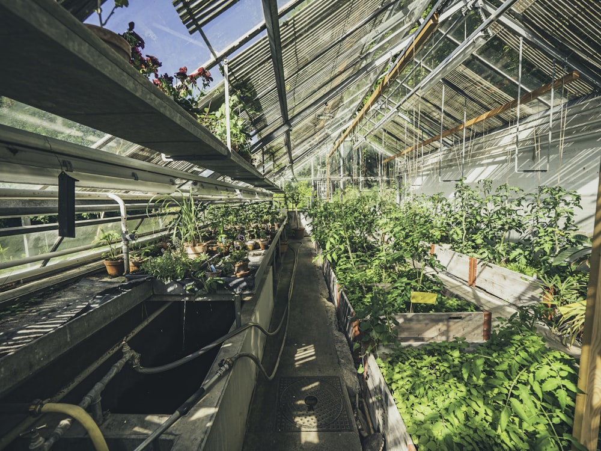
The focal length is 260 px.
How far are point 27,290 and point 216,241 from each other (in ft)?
6.43

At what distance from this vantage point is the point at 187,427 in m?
1.37

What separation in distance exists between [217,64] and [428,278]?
3268mm

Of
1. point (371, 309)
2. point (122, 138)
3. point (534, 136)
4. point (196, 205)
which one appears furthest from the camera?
point (534, 136)

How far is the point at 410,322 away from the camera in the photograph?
264 cm

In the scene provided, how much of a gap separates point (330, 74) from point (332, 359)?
4524 mm

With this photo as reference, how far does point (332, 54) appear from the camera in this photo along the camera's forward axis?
380 cm

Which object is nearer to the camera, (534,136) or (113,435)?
(113,435)

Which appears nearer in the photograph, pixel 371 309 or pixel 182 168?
pixel 371 309

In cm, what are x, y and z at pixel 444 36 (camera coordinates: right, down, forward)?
(245, -322, 441)

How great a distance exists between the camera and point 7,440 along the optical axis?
1.10 metres

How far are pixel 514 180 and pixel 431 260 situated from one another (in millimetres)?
6279

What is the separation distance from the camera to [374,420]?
2.04 meters

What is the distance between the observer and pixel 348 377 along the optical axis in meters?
2.79

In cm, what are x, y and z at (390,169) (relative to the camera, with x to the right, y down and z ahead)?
(475, -292, 1362)

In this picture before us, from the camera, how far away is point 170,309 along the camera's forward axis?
10.2 ft

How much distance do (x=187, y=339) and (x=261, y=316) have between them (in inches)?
41.4

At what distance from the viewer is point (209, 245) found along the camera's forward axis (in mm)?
3379

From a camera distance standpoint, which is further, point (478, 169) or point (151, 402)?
point (478, 169)

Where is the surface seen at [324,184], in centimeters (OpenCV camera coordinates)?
(139, -237, 1512)

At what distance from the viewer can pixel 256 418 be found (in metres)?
2.34

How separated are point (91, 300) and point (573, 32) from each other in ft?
21.1

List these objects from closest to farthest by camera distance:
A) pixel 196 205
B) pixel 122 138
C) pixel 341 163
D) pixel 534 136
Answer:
1. pixel 122 138
2. pixel 196 205
3. pixel 534 136
4. pixel 341 163
